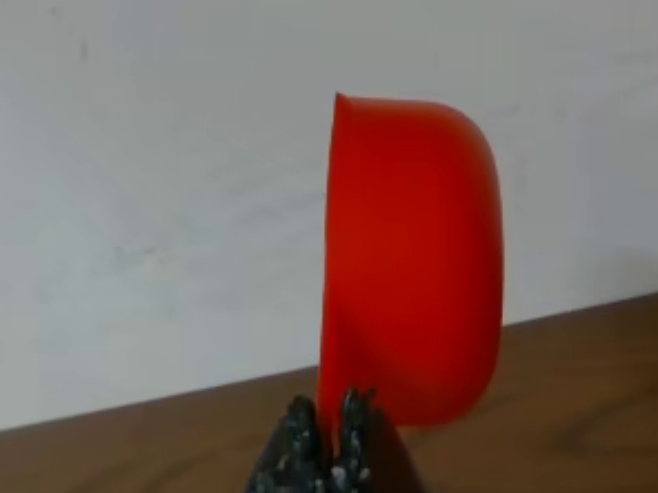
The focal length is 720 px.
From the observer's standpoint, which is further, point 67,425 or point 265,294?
point 67,425

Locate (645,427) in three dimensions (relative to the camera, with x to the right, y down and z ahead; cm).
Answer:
(17.0, 9.7, 39.3)

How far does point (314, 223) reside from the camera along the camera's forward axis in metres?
0.498

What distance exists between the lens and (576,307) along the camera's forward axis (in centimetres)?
48.9

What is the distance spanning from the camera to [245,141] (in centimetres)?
47.2

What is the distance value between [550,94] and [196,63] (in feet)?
0.703

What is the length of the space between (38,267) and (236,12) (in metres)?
0.293

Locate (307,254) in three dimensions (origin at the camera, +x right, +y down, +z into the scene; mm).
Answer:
(-15, 5, 515)

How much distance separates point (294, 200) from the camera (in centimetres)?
49.2

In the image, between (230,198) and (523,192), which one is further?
(230,198)

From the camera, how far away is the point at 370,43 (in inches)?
16.33

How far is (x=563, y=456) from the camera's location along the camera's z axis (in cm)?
40.4

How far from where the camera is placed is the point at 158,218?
52.7 cm

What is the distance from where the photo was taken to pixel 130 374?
2.103ft

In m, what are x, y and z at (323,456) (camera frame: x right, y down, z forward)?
(-0.001, 0.025, 0.088)

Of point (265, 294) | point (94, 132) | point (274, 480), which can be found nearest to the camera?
point (274, 480)

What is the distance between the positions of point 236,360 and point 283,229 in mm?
146

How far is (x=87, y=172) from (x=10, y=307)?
18.5 centimetres

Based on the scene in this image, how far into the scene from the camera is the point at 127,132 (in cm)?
49.0

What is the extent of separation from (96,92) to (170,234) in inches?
4.59

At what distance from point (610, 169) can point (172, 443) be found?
0.392m

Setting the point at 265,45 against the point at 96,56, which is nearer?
the point at 265,45

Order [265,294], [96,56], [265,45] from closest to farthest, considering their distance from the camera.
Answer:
[265,45], [96,56], [265,294]
